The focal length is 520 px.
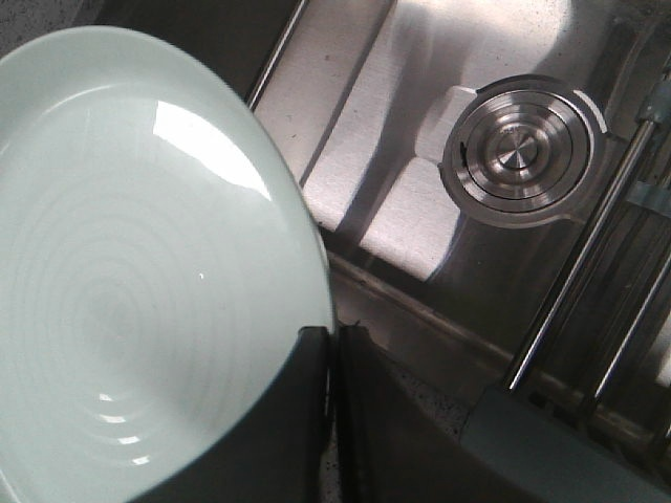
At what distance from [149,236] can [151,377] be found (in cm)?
4.3

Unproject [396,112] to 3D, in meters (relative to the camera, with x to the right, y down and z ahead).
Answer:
(0.061, -0.112, 0.488)

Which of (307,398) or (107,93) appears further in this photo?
(107,93)

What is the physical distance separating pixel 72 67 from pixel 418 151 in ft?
1.181

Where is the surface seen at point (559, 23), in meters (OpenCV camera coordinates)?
(0.191, -0.174, 0.437)

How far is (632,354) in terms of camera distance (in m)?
0.400

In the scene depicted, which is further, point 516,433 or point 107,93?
point 516,433

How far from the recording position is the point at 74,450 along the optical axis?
165 millimetres

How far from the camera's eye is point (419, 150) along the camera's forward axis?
479mm

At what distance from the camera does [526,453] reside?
0.214 meters

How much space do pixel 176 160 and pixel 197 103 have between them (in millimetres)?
18

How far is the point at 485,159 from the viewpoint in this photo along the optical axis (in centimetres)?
45.3

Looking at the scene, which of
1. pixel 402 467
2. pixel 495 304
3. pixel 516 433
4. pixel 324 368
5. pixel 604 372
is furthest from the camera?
pixel 495 304

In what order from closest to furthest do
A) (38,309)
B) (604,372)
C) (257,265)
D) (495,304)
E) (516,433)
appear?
(257,265), (38,309), (516,433), (604,372), (495,304)

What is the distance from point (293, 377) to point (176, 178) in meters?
0.083

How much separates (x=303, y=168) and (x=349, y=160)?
0.046 metres

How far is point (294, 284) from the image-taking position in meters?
0.140

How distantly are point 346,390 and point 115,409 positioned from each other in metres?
0.101

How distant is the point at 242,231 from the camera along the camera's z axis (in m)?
0.146

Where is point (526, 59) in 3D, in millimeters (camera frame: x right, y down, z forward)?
(166, -146, 443)

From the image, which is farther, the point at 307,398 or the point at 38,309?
the point at 38,309

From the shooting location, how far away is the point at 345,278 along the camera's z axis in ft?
1.608

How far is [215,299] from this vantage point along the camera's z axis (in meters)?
0.149
